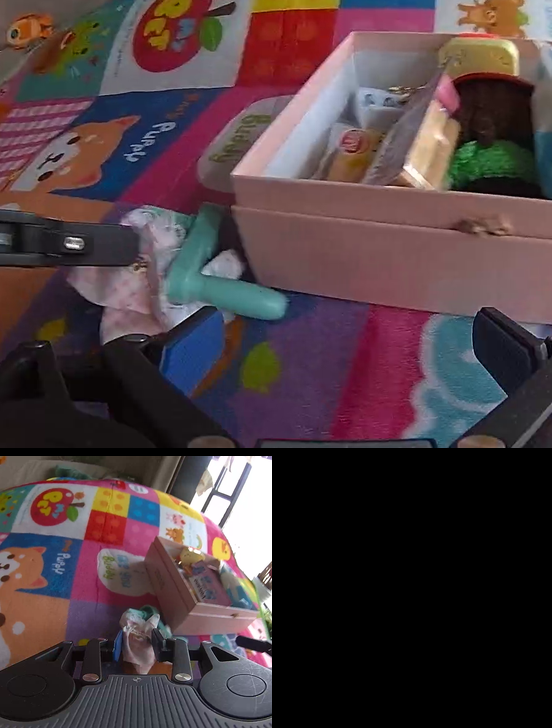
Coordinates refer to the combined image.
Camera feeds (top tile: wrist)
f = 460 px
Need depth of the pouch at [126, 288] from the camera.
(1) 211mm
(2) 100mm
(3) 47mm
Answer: (1) 211mm
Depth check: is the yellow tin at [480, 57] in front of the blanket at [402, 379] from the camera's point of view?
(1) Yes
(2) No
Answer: (2) No
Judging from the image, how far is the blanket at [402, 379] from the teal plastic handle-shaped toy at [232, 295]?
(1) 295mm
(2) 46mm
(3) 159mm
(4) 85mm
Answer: (4) 85mm
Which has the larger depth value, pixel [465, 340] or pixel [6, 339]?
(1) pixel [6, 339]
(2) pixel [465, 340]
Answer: (1) pixel [6, 339]
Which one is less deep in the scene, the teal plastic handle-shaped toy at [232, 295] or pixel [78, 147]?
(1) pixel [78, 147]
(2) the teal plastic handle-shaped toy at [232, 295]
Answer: (2) the teal plastic handle-shaped toy at [232, 295]
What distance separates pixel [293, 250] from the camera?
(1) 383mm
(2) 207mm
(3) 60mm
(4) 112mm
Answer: (2) 207mm
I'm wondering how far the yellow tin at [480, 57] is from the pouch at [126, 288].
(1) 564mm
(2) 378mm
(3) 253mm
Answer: (3) 253mm
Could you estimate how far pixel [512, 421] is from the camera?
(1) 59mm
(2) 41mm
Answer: (1) 59mm
